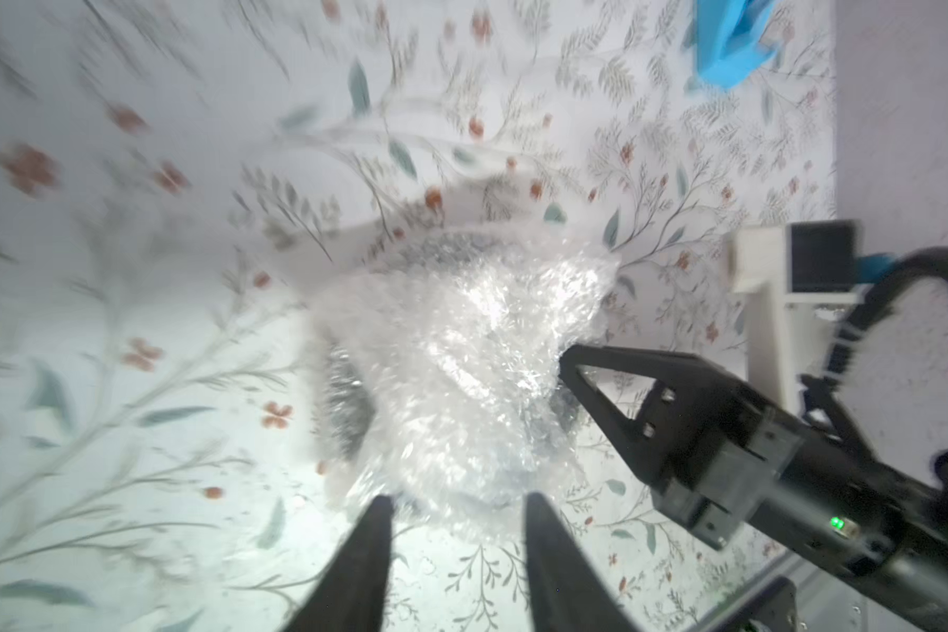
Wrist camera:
Compared with the jaws, the dark plate located at (344, 407) is off to the left.
The wrap located at (466, 372) sits 3 inches from the gripper's fingertips.
Depth-wise, along the approach, the dark plate located at (344, 407) lies in front of the fingers by 3 inches.
